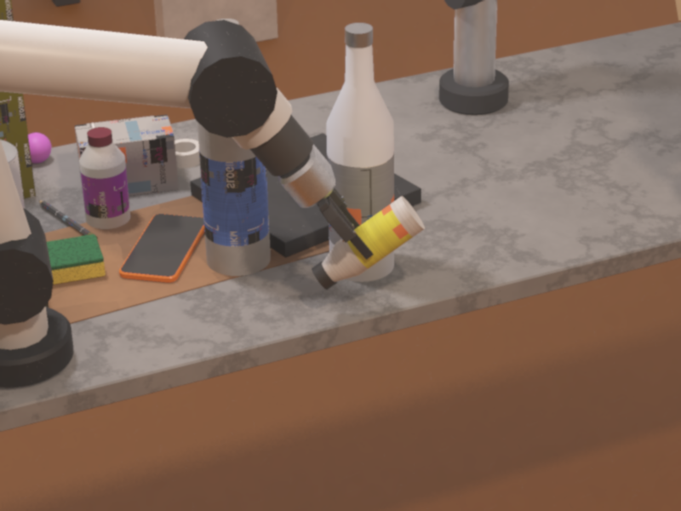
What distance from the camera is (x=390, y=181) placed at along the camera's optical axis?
188.8cm

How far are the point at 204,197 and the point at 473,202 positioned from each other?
0.370 meters

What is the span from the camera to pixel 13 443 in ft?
8.869

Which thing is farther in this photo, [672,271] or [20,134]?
[672,271]

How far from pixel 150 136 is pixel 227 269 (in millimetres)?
249

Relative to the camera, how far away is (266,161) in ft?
5.749

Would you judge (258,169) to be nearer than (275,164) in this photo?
No

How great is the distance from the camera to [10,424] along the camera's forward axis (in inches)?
68.50

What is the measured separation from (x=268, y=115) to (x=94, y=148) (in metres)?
0.376

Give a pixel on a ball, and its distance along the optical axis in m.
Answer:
[39,147], 2.181 m

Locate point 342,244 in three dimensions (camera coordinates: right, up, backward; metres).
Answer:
(0.002, 0.012, -1.827)

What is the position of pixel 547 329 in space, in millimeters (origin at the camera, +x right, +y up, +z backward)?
(370, -131, -2965)

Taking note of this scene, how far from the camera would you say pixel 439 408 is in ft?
9.071

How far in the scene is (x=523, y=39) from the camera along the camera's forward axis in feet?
13.367

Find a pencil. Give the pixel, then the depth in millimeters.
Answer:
(65, 218), 2056 millimeters

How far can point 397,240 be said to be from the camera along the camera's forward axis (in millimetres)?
1817

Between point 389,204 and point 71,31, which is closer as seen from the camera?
point 71,31

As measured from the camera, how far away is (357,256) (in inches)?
71.64

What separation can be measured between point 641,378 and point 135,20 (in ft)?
6.269
